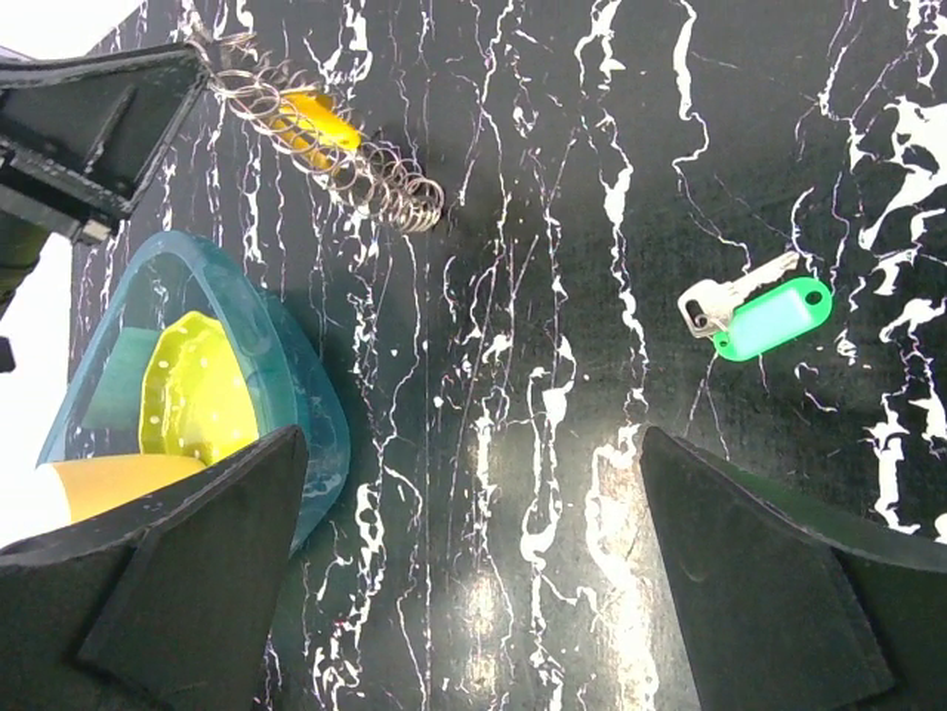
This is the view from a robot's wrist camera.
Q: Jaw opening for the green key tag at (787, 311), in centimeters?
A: 2.1 centimeters
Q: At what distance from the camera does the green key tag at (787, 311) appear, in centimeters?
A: 23.9 centimeters
